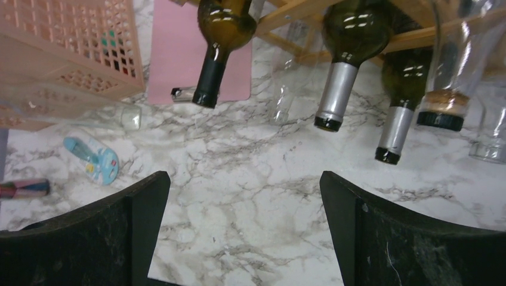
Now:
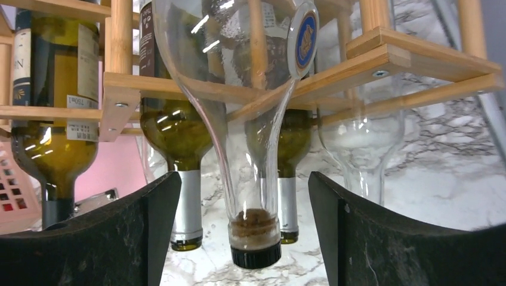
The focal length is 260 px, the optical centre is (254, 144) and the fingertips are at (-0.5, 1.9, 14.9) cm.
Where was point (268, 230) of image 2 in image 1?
[464, 104]
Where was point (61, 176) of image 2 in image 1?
[224, 45]
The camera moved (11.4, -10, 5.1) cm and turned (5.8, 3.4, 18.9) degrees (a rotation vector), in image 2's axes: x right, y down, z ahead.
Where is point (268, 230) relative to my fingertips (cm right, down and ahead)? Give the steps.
Same point in image 1: (464, 104)
Lens distortion: small
Corrected for the turn = (464, 104) rotated by (-5.8, -3.4, -18.9) degrees = (417, 72)
Parallax in y = 72 - 230 = -158 px
Pixels from centre = 72 - 144 = -72 px
Depth = (focal length * move down - pixels from centre * move ahead) / parallax = (260 * (-10) - (-72) * 5.1) / (-158) = (-2600 - (-367.2)) / (-158) = -2232.8 / (-158) = 14.1 cm
Right of the camera = (x - centre x) * depth / focal length = (268 - 254) * 14.1 / 260 = 0.8 cm
Down from the camera = (y - centre y) * depth / focal length = (230 - 144) * 14.1 / 260 = 4.7 cm
From the fingertips = (right, down, depth) - fingertips = (0.8, 4.7, 14.1) - (-0.5, 1.9, 14.9) = (1.3, 2.8, -0.8) cm
Is that point where the fingertips would close? maybe
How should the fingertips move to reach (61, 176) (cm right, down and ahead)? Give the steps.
Same point in image 1: (224, 45)
Lens distortion: small
Corrected for the turn = (224, 45) rotated by (-5.8, -3.4, -18.9) degrees = (184, 90)
Parallax in x = 184 - 61 = 123 px
Pixels from centre = 184 - 254 = -70 px
Depth = (focal length * move right - pixels from centre * move ahead) / parallax = (260 * 11.4 - (-70) * 5.1) / 123 = (2964 - (-357)) / 123 = 3321 / 123 = 27.0 cm
Right of the camera: about -20.3 cm
Down from the camera: about 3.4 cm
From the fingertips = (right, down, depth) - fingertips = (-20.3, 3.4, 27.0) - (-0.5, 1.9, 14.9) = (-19.8, 1.5, 12.1) cm
Is that point where the fingertips would close? no
